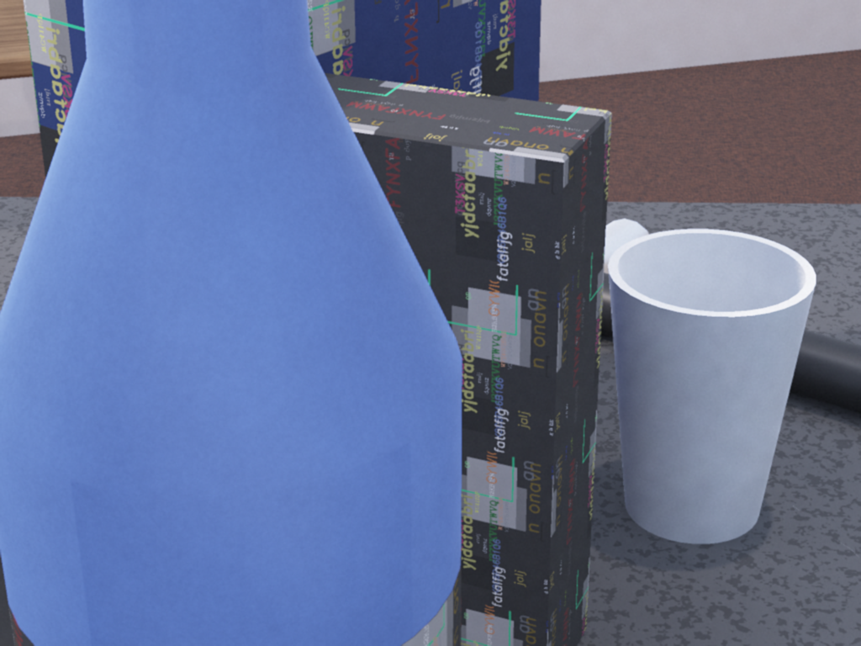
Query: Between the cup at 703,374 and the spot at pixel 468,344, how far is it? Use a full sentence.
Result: Measured in 3D, the distance from the spot at pixel 468,344 to the cup at 703,374 is 108 mm.
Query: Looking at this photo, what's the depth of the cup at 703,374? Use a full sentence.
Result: The depth at the cup at 703,374 is 491 mm.
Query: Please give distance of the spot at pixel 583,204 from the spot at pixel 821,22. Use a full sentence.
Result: Between the spot at pixel 583,204 and the spot at pixel 821,22, the distance is 3315 mm.
